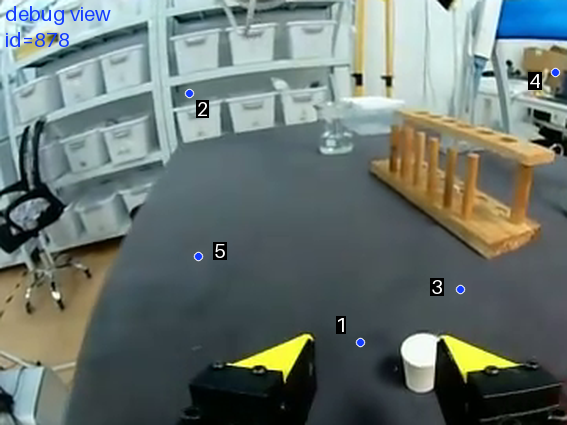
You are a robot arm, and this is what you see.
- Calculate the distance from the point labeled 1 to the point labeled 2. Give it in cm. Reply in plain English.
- Approximately 221.7 cm.
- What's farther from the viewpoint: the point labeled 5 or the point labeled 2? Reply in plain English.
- It's the point labeled 2.
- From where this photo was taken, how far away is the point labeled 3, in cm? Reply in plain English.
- The camera is 20.0 cm from the point labeled 3.
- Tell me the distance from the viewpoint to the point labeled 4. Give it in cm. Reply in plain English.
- I'd estimate 224.6 cm.
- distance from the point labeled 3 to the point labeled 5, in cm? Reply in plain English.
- ~22.3 cm
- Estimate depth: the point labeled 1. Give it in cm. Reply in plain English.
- It's about 17.8 cm away.
